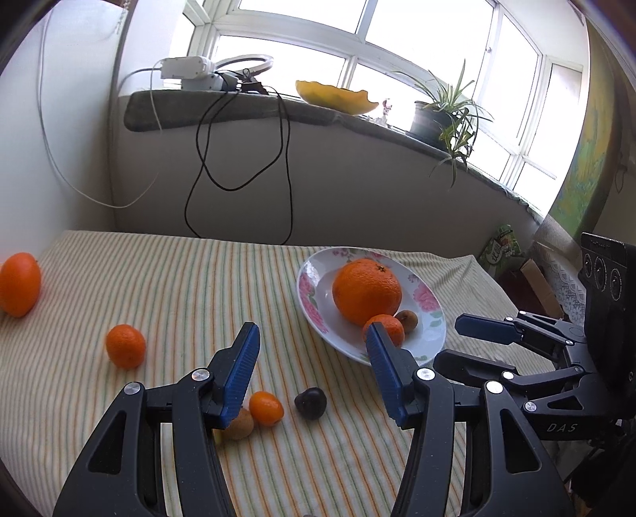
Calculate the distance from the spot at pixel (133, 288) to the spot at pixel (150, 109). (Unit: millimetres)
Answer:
347 mm
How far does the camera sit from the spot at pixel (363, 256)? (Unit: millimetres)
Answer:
322 mm
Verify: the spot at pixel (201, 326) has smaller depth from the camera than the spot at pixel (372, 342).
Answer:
No
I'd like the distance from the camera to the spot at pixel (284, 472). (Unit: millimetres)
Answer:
125 mm
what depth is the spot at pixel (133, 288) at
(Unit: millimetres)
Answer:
211 mm
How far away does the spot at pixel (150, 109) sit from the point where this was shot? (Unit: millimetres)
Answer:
311 mm
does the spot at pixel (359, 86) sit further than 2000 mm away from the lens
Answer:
No
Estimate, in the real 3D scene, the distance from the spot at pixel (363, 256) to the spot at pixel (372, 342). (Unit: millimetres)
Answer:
227 mm
